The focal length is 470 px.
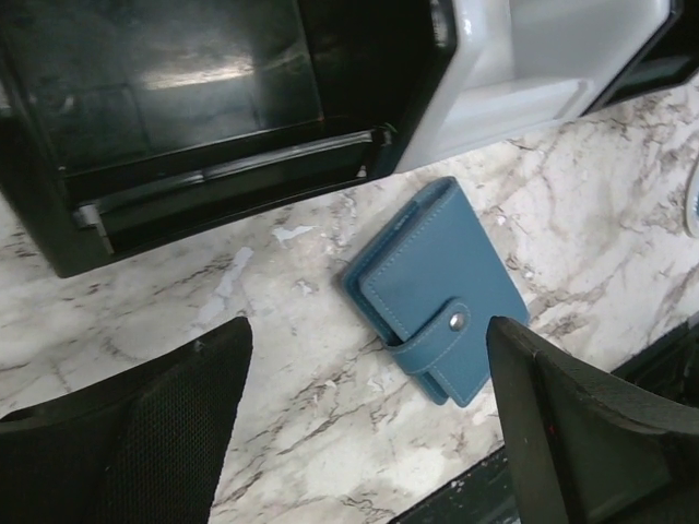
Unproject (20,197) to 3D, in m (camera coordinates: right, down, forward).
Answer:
(-0.071, -0.014, 0.109)

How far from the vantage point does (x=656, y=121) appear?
335mm

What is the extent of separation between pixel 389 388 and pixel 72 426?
19.4cm

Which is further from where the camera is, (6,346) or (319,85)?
(319,85)

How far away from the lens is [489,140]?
0.219m

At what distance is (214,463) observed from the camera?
0.118 meters

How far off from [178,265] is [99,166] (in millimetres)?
43

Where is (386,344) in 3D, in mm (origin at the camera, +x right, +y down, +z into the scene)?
(18, 40, 231)

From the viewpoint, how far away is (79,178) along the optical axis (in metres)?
0.159

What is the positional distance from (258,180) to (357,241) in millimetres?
80

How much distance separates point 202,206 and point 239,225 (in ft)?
0.150

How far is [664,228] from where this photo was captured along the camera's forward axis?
1.202 feet

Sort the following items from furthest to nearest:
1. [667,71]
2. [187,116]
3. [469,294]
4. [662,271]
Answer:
[662,271] > [667,71] > [469,294] > [187,116]

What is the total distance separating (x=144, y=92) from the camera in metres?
0.171

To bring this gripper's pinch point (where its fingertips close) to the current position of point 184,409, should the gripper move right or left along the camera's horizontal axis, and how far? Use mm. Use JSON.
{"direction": "left", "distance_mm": 40}

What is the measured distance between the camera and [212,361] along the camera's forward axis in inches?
4.60

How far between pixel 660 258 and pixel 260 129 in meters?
0.347

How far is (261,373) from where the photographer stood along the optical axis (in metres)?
0.211

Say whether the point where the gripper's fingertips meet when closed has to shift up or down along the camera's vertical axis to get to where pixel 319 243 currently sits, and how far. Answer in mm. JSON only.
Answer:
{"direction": "up", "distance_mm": 28}

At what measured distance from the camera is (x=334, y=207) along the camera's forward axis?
0.707 feet

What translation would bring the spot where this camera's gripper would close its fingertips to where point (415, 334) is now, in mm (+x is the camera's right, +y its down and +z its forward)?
(26, 15, 78)

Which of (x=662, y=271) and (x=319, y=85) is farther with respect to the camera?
(x=662, y=271)

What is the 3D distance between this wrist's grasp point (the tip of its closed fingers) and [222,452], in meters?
0.054

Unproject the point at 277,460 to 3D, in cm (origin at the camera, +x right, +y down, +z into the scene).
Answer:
(-3.3, 9.2, 22.2)

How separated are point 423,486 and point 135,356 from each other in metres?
0.180

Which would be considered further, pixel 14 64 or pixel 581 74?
pixel 581 74

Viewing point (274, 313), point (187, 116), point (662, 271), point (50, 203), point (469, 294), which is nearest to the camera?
point (50, 203)
